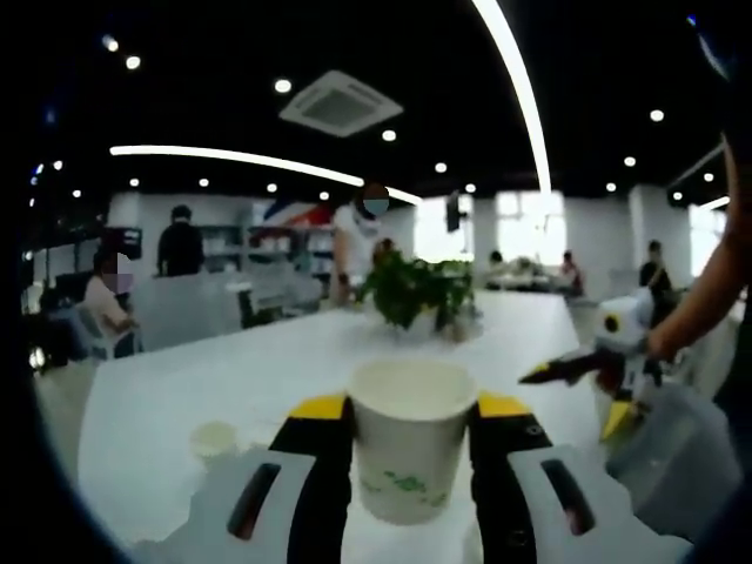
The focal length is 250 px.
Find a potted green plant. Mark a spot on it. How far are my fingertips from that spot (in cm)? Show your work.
Where the fingertips would meet: at (396, 385), depth ≈ 12.4 cm
Potted green plant: at (417, 291), depth ≈ 77.2 cm
Ahead = object depth - fingertip depth = 77.2 - 12.4 = 64.8 cm
Right of the fingertips ≈ 5.2 cm
Down from the fingertips ≈ -4.0 cm
Total distance = √(ahead² + right² + down²) = √(64.8² + 5.2² + (-4.0)²) = 65.1 cm
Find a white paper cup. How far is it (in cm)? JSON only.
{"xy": [411, 452], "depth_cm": 8.2}
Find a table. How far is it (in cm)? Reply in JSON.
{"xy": [235, 376], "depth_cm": 51.9}
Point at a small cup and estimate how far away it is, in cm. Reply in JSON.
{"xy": [214, 441], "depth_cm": 19.9}
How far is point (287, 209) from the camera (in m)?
5.033
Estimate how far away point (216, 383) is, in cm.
46.5
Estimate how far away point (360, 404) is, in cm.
9.0
